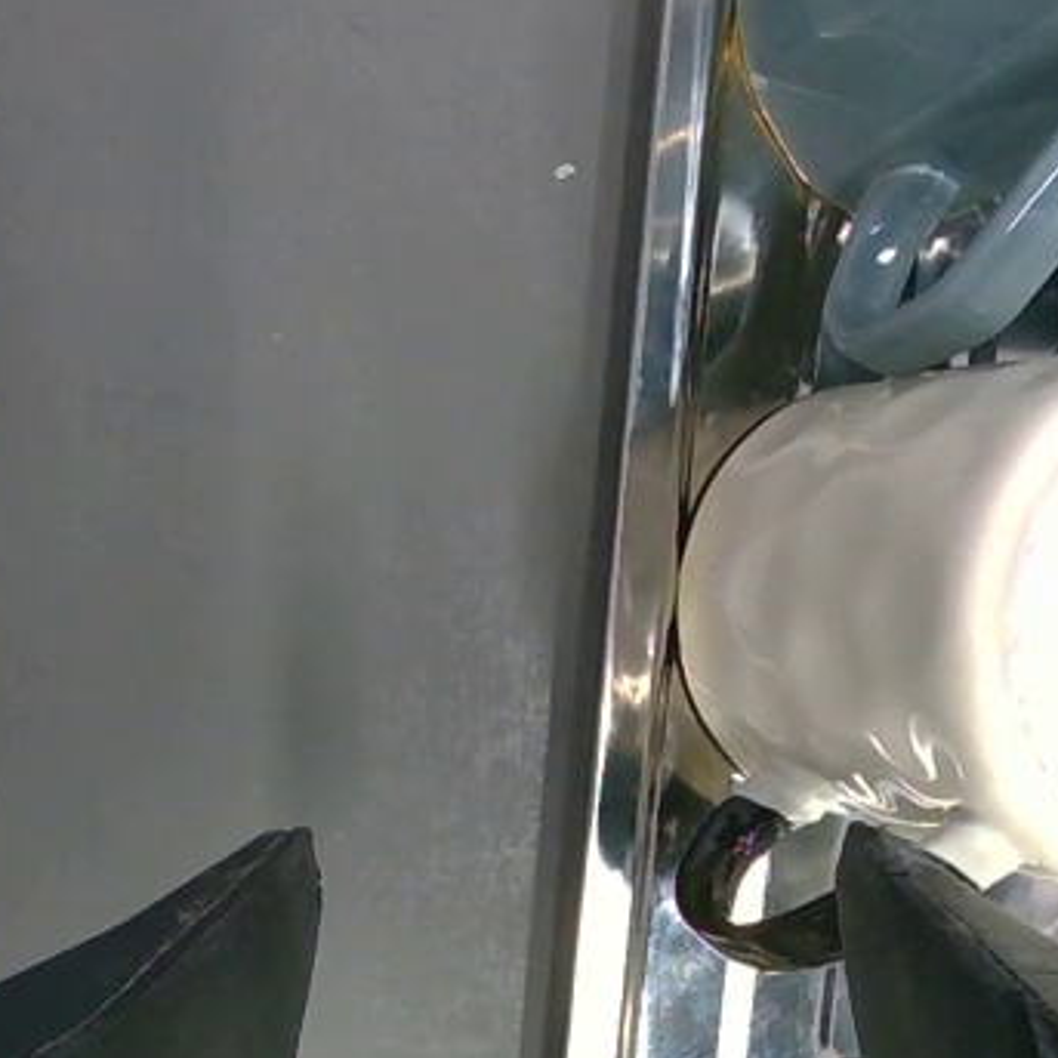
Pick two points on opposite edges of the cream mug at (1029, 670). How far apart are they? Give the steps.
Real span ≈ 7.6 cm
Opposite edges: (1004, 367), (1046, 875)
Span in the image = sqrt((1046 - 1004)^2 + (875 - 367)^2) = 510 px
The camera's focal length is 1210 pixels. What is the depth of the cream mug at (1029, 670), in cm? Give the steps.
Distance = focal length * real span / span in the image = 1210 * 7.6 / 510 = 18.0 cm
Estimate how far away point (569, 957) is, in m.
0.239
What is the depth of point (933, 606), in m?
0.170
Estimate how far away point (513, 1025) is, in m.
0.240
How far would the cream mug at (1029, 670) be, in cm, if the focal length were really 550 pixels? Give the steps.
Distance = focal length * real span / span in the image = 550 * 7.6 / 510 = 8.2 cm
